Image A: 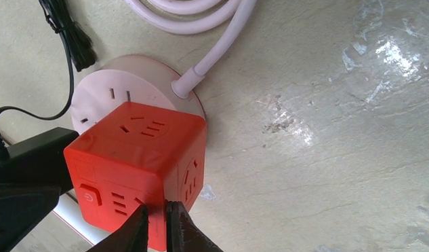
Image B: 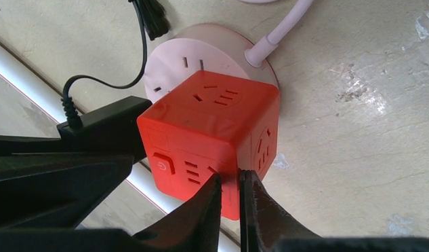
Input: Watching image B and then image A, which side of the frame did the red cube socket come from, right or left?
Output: right
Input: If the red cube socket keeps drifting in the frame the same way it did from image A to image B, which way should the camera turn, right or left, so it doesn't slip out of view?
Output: right
